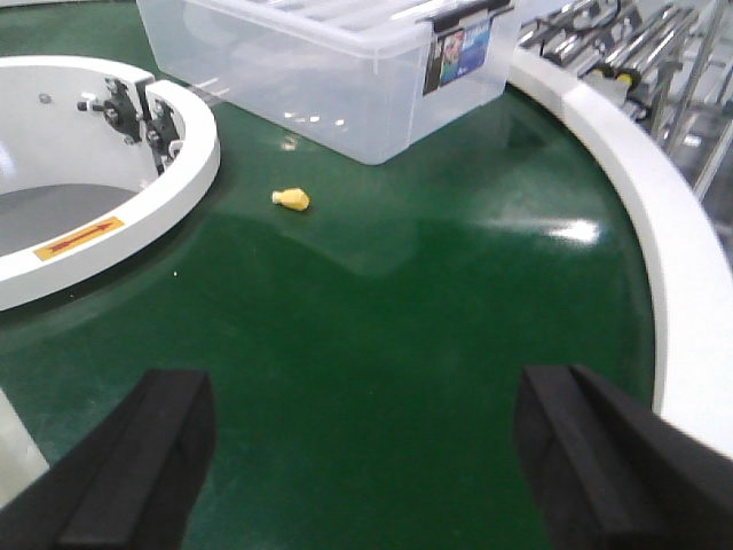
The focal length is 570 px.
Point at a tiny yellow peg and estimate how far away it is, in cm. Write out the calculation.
Location: (293, 199)
Edge pixels: (272, 199), (309, 199)
Size in pixels = 309 - 272 = 37 px
Actual size ≈ 4.7 cm
Depth = focal length * actual size / size in pixels = 570 * 4.7 / 37 = 72.4 cm
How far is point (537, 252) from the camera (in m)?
0.604
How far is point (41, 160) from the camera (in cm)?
98.5
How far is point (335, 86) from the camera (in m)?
0.721
